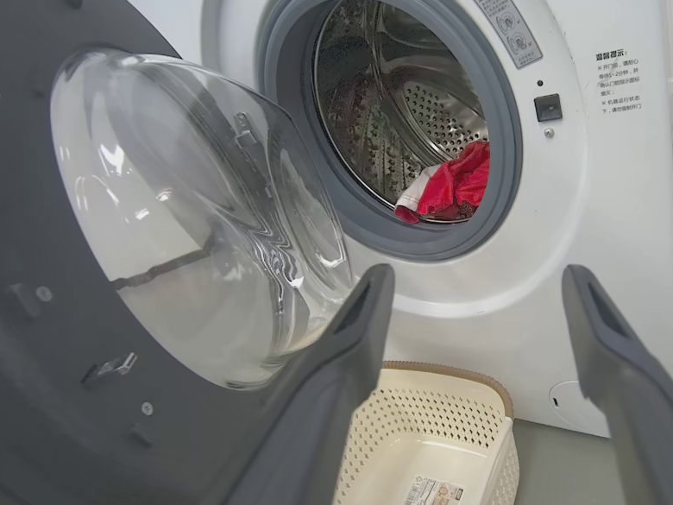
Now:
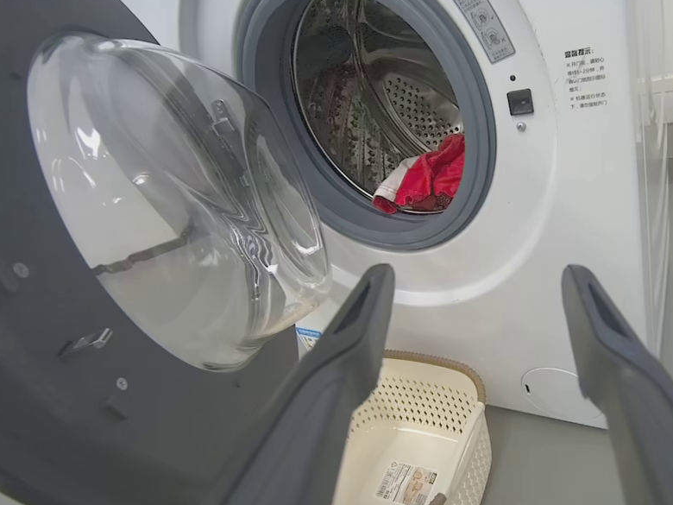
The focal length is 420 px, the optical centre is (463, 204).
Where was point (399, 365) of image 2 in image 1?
[423, 377]
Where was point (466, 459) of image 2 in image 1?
[495, 476]
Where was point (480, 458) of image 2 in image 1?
[508, 475]
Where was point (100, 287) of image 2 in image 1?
[121, 302]
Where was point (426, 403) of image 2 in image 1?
[451, 416]
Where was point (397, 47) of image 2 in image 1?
[416, 55]
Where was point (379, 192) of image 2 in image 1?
[400, 201]
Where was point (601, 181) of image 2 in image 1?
[635, 188]
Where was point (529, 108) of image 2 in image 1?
[557, 113]
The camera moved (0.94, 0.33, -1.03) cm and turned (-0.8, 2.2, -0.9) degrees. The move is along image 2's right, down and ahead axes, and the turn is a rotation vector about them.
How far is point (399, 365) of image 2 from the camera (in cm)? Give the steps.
Same point in image 1: (423, 377)
Lens distortion: small
Corrected for the turn = (423, 377) rotated by (0.8, -2.2, 0.9) degrees = (404, 370)
Parallax in x = 404 − 399 = 5 px, too small to triangulate
Depth ≈ 58.2 cm
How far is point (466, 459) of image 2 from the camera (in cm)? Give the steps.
Same point in image 1: (495, 476)
Lens distortion: small
Corrected for the turn = (495, 476) rotated by (0.8, -2.2, 0.9) degrees = (474, 468)
Parallax in y = 468 − 459 = 9 px, too small to triangulate
Depth ≈ 42.4 cm
